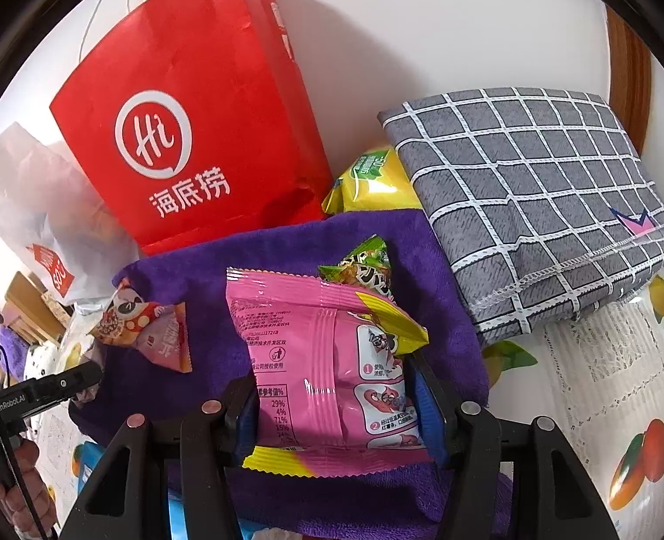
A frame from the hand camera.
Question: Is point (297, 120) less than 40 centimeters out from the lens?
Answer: yes

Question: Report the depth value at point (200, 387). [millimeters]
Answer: It's about 174 millimeters away.

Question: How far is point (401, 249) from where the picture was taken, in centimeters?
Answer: About 18.4 centimeters.

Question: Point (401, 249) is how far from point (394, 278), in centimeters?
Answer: Straight line: 2.2 centimeters.

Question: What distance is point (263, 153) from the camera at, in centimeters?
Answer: Estimated at 18.7 centimeters.

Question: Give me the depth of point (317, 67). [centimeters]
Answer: Point (317, 67) sits about 22.7 centimeters away.

